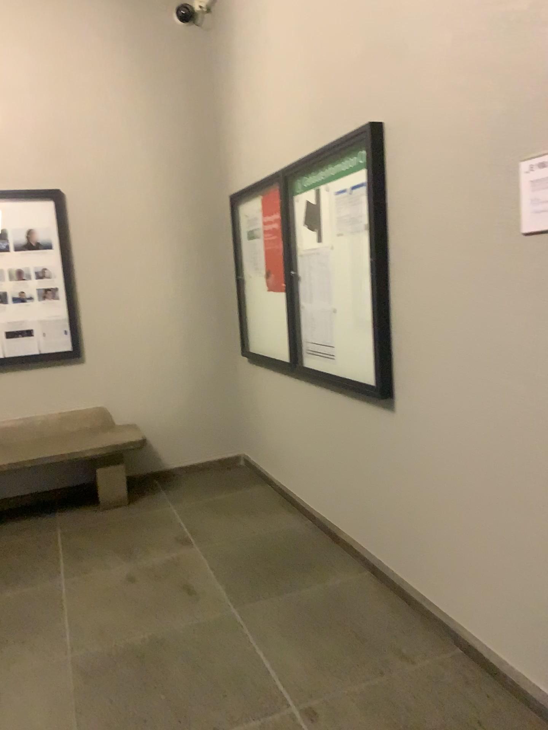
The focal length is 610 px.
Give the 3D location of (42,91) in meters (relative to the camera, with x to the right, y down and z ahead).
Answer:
(-1.50, -1.74, 3.97)

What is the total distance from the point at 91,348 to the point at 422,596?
9.04 feet

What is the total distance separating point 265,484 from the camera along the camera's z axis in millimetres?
4234

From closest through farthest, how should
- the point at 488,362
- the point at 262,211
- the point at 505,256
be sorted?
1. the point at 505,256
2. the point at 488,362
3. the point at 262,211

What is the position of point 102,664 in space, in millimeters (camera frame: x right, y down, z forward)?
(-652, 1180, 2330)

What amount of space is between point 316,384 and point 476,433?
1.34 metres

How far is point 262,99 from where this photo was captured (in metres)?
3.63

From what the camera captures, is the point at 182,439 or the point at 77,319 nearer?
the point at 77,319

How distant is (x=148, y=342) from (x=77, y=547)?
5.05 ft

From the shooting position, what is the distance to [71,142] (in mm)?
4059

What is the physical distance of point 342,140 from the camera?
8.93 ft

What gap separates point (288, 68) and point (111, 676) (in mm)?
2977

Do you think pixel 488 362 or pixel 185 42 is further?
pixel 185 42

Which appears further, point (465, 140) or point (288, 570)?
point (288, 570)

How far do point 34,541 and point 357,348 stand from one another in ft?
7.22

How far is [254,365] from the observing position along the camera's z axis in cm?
429

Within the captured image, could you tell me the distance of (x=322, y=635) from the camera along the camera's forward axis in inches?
94.9

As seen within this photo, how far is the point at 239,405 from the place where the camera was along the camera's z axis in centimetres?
467

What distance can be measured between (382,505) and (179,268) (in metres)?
2.39

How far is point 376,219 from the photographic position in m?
2.44

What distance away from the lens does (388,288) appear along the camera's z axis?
2.50 metres

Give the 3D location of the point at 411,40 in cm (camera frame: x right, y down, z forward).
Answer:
(50, -115, 220)

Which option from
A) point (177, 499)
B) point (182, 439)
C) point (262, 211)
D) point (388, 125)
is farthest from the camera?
point (182, 439)
